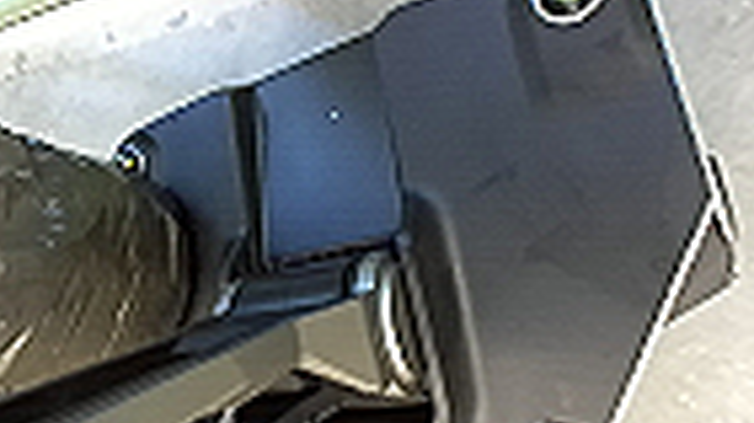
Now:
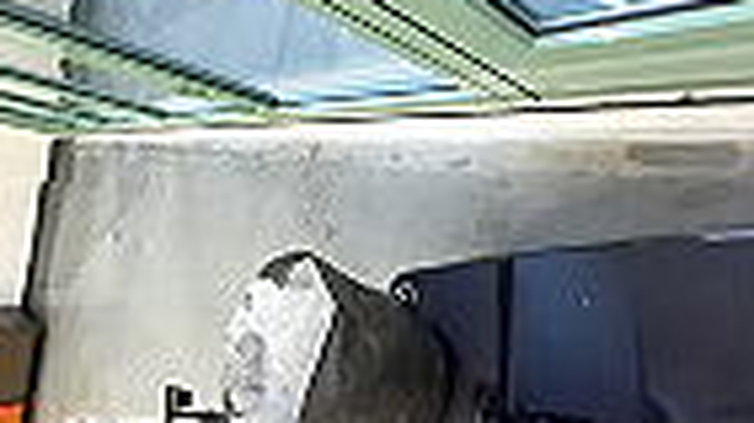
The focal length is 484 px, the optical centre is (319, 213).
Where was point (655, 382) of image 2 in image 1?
[411, 174]
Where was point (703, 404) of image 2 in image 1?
[462, 180]
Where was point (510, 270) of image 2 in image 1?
[249, 100]
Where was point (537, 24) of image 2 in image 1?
out of view
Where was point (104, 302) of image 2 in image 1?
out of view
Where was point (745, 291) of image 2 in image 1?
[490, 34]
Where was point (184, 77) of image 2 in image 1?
out of view
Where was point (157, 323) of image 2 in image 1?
out of view
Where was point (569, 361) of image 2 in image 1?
[325, 187]
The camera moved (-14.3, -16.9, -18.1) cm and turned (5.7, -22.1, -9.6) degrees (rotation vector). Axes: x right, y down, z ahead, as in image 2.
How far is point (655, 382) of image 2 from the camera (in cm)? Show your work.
Same point in image 1: (411, 174)
Lens distortion: small
Corrected for the turn = (411, 174) rotated by (-5.7, 22.1, 9.6) degrees = (633, 256)
Disparity in y = 256 − 382 = -126 px
Pixels from centre = 256 − 213 = 43 px
Depth = (focal length × move down − pixels from centre × move ahead) ÷ disparity = (484 × (-16.9) − 43 × (-18.1)) ÷ (-126) = (-8179.6 − (-778.3)) ÷ (-126) = -7401.3 ÷ (-126) = 58.7 cm
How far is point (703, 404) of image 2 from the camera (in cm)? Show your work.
Same point in image 1: (462, 180)
Lens distortion: small
Corrected for the turn = (462, 180) rotated by (-5.7, 22.1, 9.6) degrees = (704, 275)
Disparity in y = 275 − 404 = -129 px
Pixels from centre = 275 − 213 = 62 px
Depth = (focal length × move down − pixels from centre × move ahead) ÷ disparity = (484 × (-16.9) − 62 × (-18.1)) ÷ (-129) = (-8179.6 − (-1122.2)) ÷ (-129) = -7057.4 ÷ (-129) = 54.7 cm
